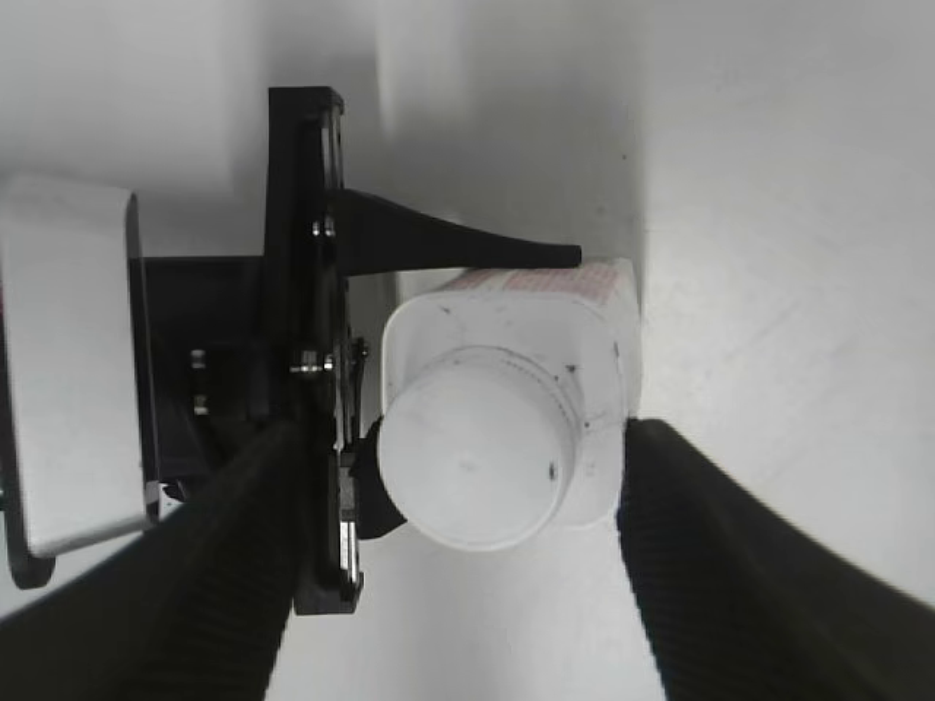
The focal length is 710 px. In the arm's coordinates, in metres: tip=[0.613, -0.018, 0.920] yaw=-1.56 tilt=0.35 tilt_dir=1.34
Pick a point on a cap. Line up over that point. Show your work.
Cap: pixel (471, 456)
Where the gripper would land: (487, 436)
Gap right in the picture ≈ -0.002 m
Gap up in the picture ≈ -0.004 m
Picture right, in the arm's axes = (cos(yaw), sin(yaw)) = (cos(-1.56), sin(-1.56)) = (0.011, -1.000)
Picture up, in the arm's axes = (-sin(yaw), cos(yaw)) = (1.000, 0.011)
Move = gap right × picture right + gap up × picture up = -0.002 × (0.011, -1.000) + (-0.004) × (1.000, 0.011) = (-0.004, 0.002) m
Goal = tip + move = (0.613, -0.018) + (-0.004, 0.002) = (0.609, -0.016) m
Length of the move = √((-0.004)² + 0.002²) = 0.004 m
Lined up already (within 0.02 m)? 0.004 < 0.02, so yes
